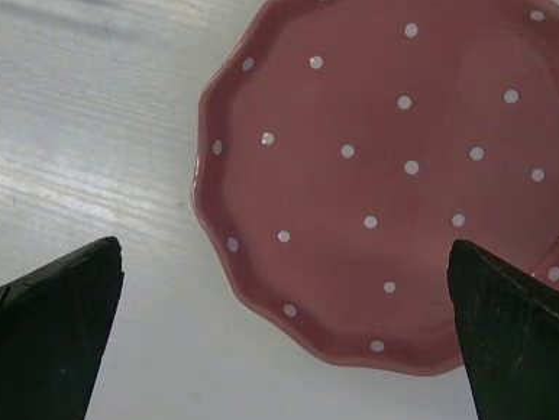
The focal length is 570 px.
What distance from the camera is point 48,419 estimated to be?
11.2 centimetres

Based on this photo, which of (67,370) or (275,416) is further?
(275,416)

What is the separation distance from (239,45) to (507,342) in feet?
0.62

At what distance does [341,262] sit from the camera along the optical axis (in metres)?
0.28

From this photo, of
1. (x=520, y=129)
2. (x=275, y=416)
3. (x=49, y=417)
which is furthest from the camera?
(x=275, y=416)

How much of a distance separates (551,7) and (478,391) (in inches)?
7.27

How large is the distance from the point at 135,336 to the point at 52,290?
0.21 m

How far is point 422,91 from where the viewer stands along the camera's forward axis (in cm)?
26.2

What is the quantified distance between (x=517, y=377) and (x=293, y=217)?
0.605ft

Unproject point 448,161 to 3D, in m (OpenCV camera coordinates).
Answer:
(0.080, -0.023, 0.267)

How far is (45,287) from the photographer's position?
4.34 inches

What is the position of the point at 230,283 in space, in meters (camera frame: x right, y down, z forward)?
(-0.023, 0.035, 0.277)

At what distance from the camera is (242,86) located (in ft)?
0.87

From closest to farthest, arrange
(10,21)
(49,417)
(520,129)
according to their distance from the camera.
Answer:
(49,417) < (520,129) < (10,21)

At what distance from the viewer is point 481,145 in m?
0.26

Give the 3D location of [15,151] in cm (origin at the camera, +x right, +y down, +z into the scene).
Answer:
(-13.6, -3.0, 29.7)

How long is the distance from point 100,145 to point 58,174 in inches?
1.09

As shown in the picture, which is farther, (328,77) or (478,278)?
(328,77)

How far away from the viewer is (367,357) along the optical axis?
281mm

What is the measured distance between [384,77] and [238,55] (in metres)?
0.07

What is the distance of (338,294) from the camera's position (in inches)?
11.24

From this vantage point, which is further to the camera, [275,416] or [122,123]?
[275,416]

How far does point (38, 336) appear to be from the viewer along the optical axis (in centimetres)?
10.7
